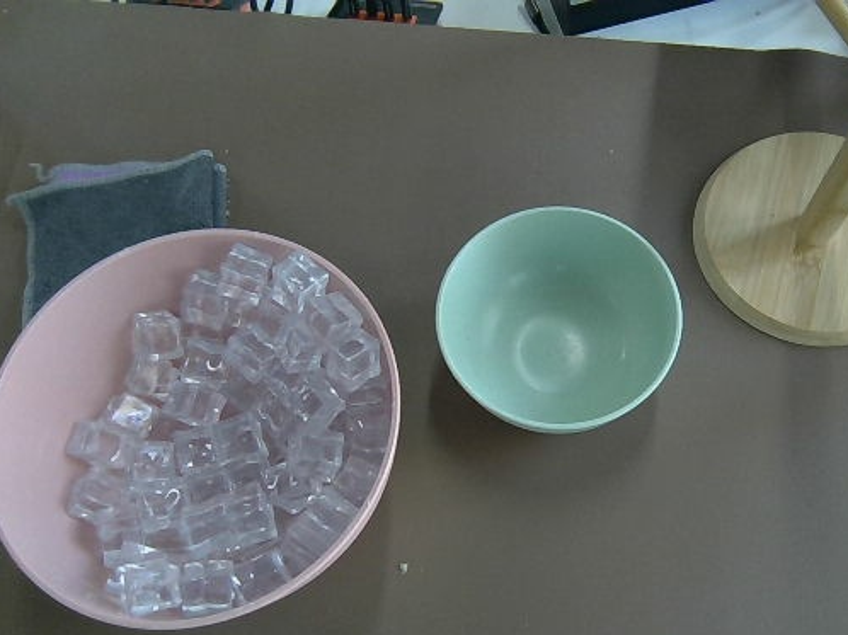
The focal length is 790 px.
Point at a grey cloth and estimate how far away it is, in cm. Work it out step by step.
Pixel: (91, 211)
Opposite edges: (27, 251), (213, 159)
Apparent size = √((213 - 27)² + (251 - 159)²) = 208 px
True size ≈ 13.2 cm
Depth = focal length × true size / apparent size = 790 × 13.2 / 208 = 50.1 cm
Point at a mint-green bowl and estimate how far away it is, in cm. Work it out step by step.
Pixel: (559, 307)
Opposite edges: (475, 235), (640, 400)
Apparent size = √((640 - 475)² + (400 - 235)²) = 233 px
True size ≈ 13.3 cm
Depth = focal length × true size / apparent size = 790 × 13.3 / 233 = 45.1 cm
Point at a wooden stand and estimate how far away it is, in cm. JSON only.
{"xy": [813, 230], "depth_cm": 47.9}
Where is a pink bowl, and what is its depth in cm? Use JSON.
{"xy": [63, 366], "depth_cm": 41.0}
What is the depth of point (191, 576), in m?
0.372
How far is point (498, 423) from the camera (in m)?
0.471
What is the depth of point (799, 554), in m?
0.443
